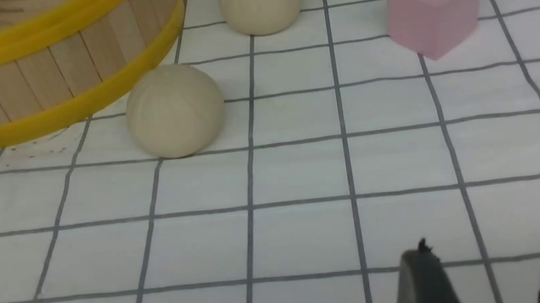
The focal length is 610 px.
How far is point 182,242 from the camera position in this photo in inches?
10.98

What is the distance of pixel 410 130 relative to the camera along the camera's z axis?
0.986 feet

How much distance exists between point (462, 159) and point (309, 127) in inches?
3.01

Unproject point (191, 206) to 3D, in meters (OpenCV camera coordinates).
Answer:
(-0.038, 0.026, 0.292)

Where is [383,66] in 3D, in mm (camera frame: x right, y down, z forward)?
(62, -47, 337)

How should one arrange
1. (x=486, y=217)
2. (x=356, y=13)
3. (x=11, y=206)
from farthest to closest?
(x=356, y=13) > (x=11, y=206) > (x=486, y=217)

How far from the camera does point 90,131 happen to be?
346 millimetres

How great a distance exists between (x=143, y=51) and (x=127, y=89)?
0.081ft

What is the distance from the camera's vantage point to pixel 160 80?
305mm

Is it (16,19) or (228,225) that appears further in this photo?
(16,19)

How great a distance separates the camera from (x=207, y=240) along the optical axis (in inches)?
10.90

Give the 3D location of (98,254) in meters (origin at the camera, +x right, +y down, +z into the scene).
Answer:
(-0.080, 0.048, 0.283)

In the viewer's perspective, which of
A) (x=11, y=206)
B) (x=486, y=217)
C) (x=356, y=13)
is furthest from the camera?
(x=356, y=13)

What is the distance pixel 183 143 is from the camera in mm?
306

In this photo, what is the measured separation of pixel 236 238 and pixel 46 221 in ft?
0.330

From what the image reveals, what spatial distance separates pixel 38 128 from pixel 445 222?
0.225 meters

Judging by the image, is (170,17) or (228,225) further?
(170,17)

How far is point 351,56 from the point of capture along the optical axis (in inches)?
13.68

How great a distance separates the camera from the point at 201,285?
26.1cm

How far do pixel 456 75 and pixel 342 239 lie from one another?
11.6cm

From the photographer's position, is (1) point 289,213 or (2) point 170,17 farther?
(2) point 170,17

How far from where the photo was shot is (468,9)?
1.056 ft
